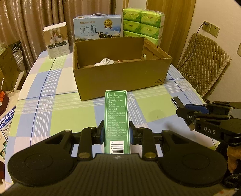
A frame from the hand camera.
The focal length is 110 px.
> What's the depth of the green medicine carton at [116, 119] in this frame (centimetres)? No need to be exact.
13 centimeters
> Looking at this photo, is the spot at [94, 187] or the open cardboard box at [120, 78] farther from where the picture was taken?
The open cardboard box at [120, 78]
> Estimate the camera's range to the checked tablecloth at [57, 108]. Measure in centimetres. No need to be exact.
34 centimeters
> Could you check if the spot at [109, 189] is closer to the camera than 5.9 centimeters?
Yes
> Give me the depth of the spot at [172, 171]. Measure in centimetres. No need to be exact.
4 centimeters
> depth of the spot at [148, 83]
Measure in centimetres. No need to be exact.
42 centimeters
